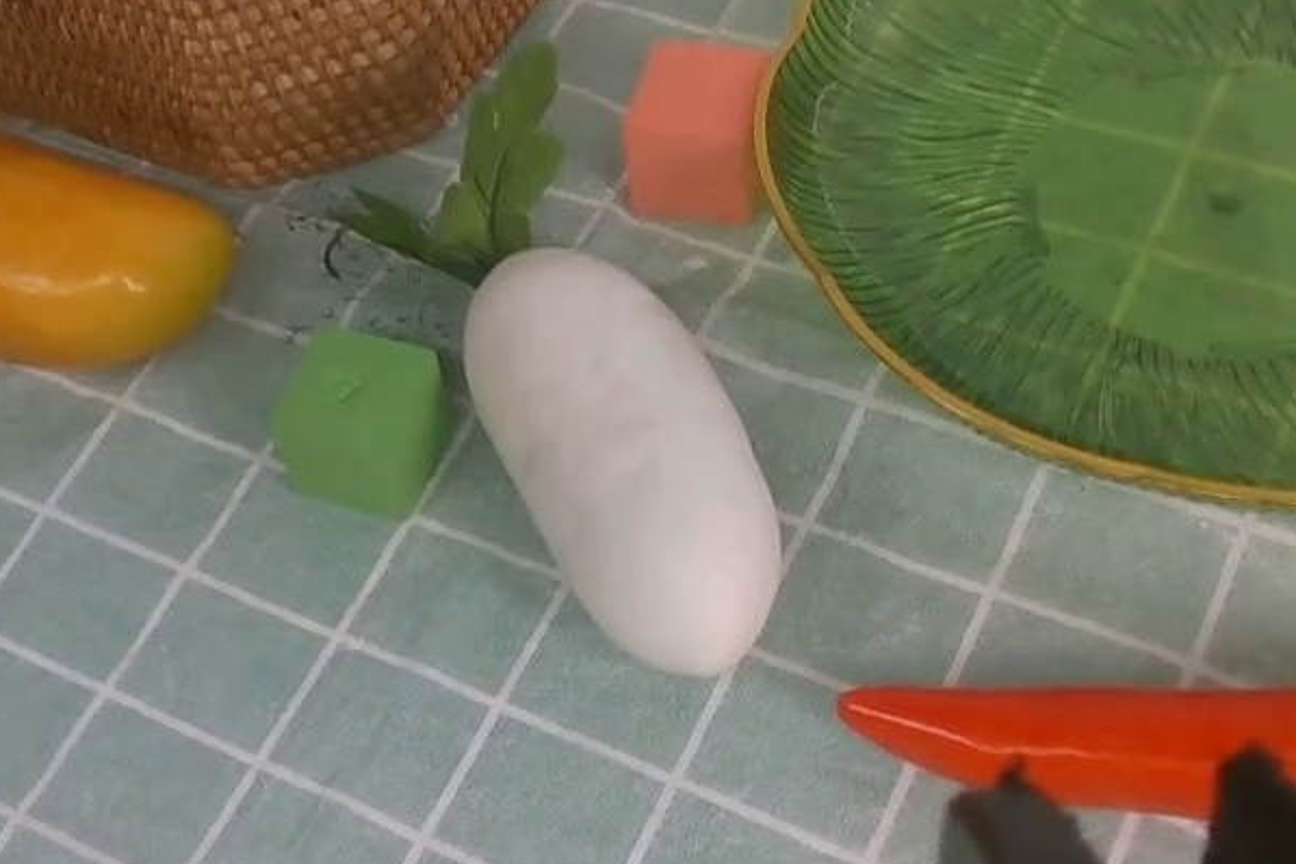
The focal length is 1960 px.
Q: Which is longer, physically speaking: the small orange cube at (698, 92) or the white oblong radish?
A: the white oblong radish
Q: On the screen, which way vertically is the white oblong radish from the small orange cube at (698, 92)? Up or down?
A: down
